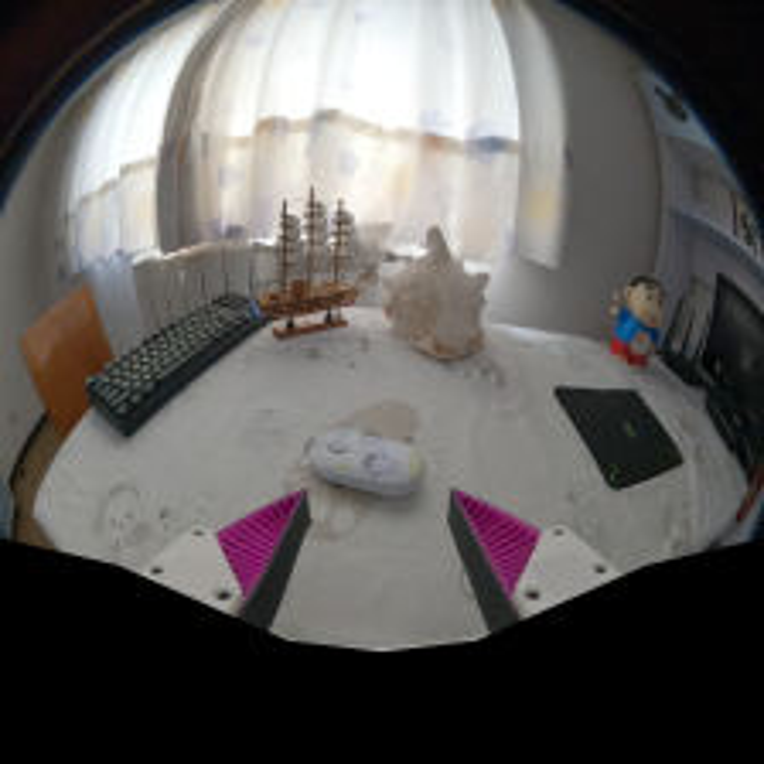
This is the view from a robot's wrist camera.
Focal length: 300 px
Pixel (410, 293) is eight centimetres above the work surface.
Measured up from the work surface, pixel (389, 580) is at zero centimetres.
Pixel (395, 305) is five centimetres above the work surface.
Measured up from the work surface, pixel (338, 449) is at two centimetres.
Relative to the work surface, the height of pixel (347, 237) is sixteen centimetres.
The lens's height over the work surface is twenty-three centimetres.
